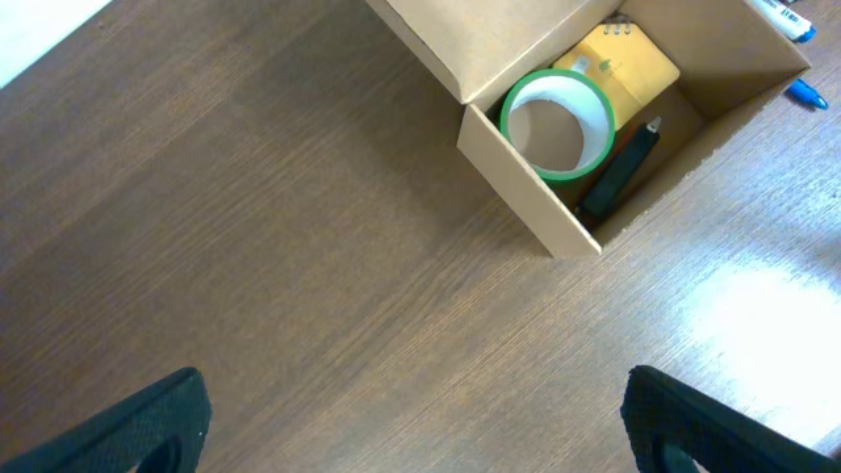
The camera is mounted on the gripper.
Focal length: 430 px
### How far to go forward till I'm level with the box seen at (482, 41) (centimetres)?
Roughly 24.5 cm

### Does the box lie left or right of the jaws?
Right

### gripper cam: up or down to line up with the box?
Up

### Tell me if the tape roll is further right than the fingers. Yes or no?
Yes

